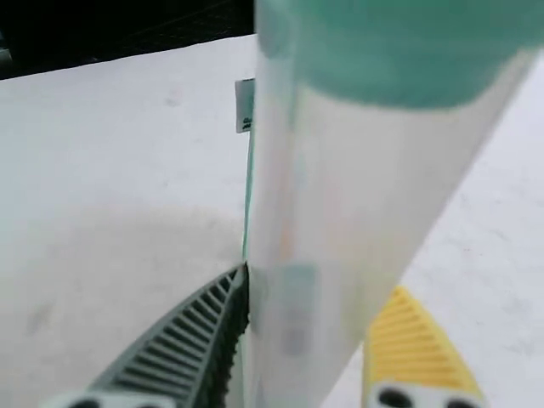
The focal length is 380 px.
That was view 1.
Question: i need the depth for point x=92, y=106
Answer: approximately 0.379 meters

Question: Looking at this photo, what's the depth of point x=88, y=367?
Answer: approximately 0.217 meters

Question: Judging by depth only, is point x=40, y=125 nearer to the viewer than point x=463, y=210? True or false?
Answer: false

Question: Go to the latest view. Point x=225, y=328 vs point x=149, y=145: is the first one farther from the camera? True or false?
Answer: false

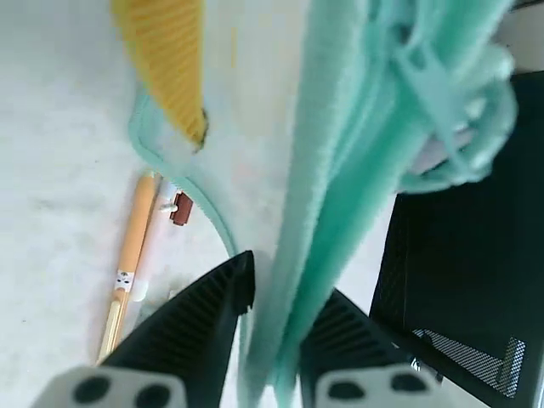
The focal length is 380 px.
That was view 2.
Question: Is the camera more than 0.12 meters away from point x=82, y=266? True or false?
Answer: true

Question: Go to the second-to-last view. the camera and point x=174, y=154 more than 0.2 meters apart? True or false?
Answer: true

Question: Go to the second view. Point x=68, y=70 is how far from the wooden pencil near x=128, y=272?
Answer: approximately 0.125 meters

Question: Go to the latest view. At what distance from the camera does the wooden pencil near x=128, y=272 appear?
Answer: approximately 0.251 meters

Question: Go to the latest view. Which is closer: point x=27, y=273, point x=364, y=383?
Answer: point x=364, y=383

